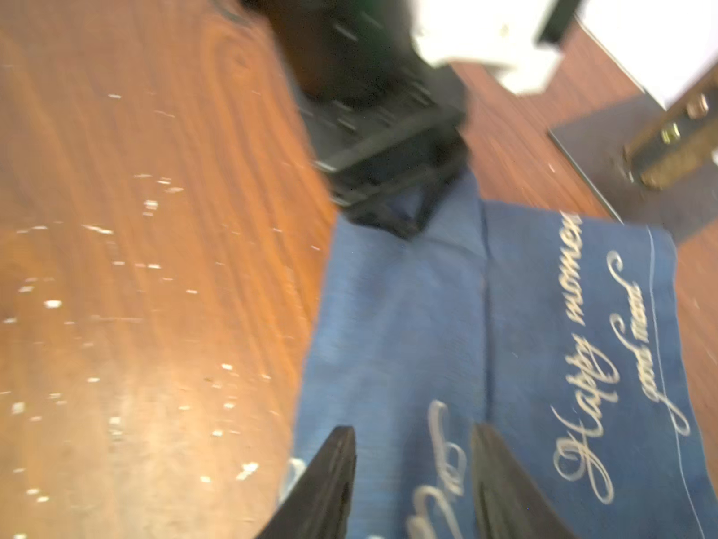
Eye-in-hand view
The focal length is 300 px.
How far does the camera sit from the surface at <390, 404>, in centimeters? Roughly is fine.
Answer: 17 cm.
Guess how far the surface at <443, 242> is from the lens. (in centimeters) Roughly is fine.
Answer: Around 21 cm.
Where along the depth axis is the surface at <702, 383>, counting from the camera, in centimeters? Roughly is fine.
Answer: It's roughly 19 cm from the lens.
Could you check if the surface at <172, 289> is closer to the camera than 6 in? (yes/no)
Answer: No.
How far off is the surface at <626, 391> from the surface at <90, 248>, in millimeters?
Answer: Somewhere around 376 mm.
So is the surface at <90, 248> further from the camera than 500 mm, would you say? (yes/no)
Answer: No.
